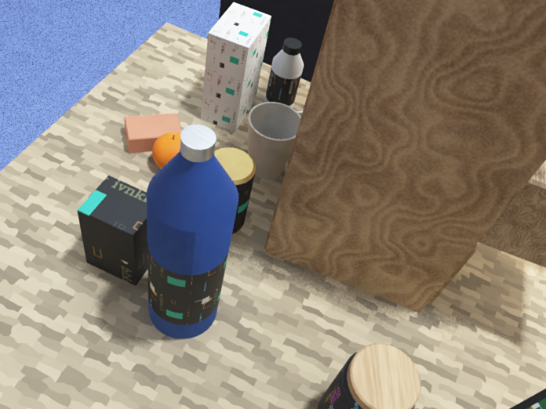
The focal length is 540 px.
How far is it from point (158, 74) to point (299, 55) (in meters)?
0.262

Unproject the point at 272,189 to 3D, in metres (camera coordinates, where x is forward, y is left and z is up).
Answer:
(0.852, 0.001, 0.024)

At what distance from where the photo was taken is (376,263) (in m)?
0.710

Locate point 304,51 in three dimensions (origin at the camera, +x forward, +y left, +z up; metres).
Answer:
(1.328, -0.078, 0.378)

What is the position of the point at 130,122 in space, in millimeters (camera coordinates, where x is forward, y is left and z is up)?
(845, 223, 128)

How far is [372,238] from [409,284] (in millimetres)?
95

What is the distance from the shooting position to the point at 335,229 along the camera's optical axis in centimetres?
68.7

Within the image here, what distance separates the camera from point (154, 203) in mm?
497

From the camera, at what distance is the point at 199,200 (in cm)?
48.2

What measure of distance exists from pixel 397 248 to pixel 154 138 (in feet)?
1.342

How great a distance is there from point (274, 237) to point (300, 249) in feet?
0.134

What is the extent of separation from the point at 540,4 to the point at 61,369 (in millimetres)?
607

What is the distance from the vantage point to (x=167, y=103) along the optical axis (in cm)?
93.2

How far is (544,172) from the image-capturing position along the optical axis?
740 mm

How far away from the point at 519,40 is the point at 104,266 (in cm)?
54.1

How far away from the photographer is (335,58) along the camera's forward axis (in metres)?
0.509

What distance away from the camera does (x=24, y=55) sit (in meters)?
2.323

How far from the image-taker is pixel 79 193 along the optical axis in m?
0.784
